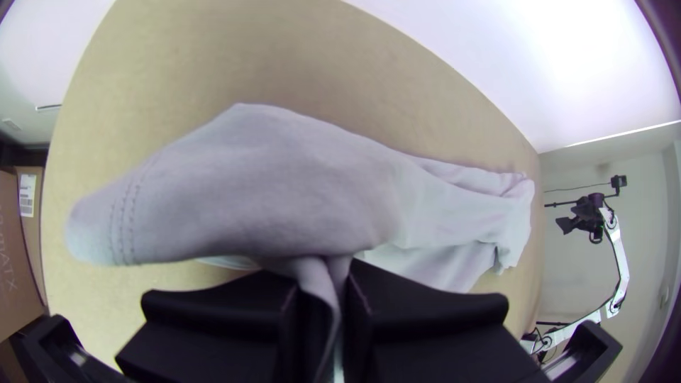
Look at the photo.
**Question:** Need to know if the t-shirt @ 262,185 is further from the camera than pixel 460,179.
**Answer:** Nope

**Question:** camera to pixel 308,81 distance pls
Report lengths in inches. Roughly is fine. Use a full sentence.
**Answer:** Pixel 308,81 is at a depth of 7 inches.

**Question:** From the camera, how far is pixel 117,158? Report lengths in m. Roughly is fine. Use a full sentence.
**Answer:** The range from the camera to pixel 117,158 is 0.11 meters.

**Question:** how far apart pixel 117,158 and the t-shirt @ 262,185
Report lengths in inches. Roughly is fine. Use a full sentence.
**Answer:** The distance separating pixel 117,158 and the t-shirt @ 262,185 is roughly 4 inches.

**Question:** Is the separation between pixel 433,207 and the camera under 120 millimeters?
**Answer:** Nope

